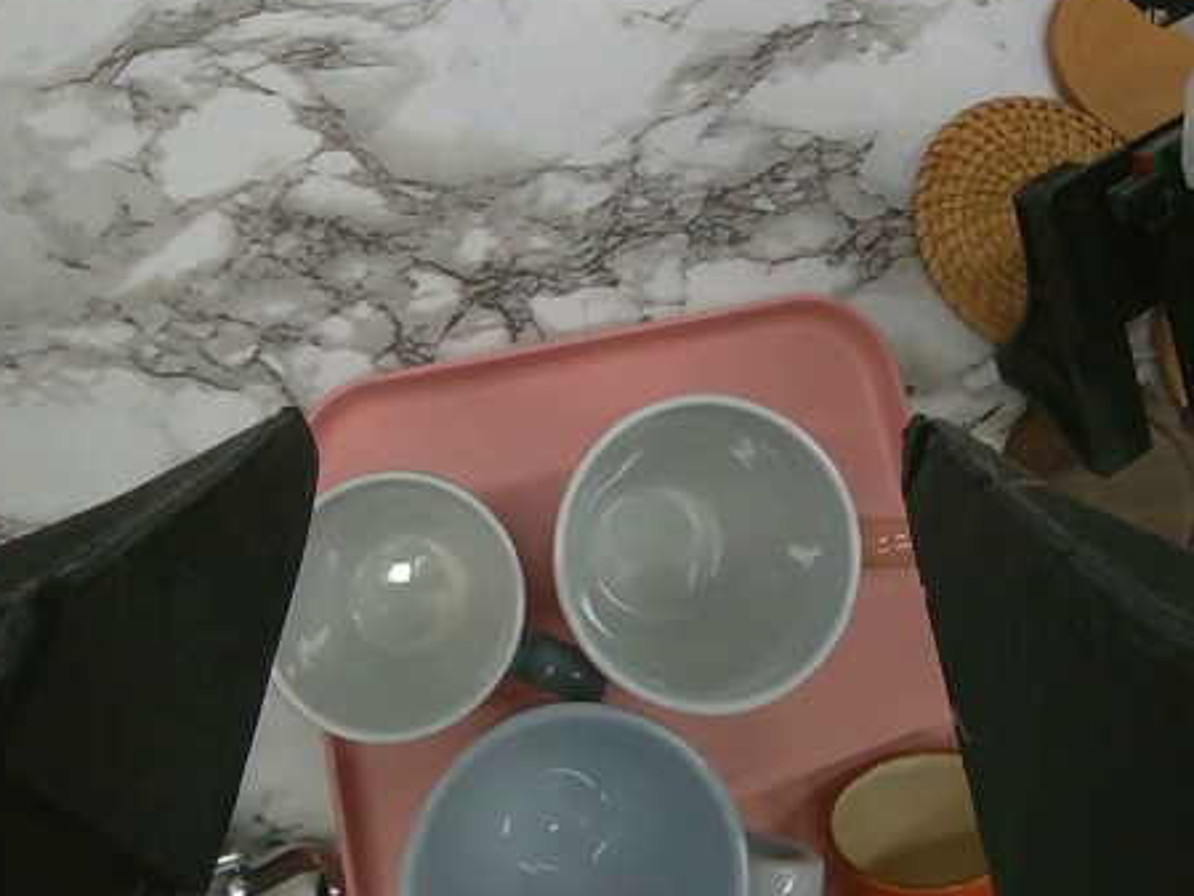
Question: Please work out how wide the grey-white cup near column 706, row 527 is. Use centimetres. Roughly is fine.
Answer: 8 centimetres

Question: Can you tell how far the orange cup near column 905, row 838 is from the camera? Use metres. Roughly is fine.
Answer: 0.33 metres

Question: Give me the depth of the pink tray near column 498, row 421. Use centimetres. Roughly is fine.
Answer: 37 centimetres

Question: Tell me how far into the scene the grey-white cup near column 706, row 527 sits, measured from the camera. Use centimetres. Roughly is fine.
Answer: 33 centimetres

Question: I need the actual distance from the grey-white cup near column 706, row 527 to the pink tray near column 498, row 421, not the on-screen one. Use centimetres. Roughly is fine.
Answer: 9 centimetres

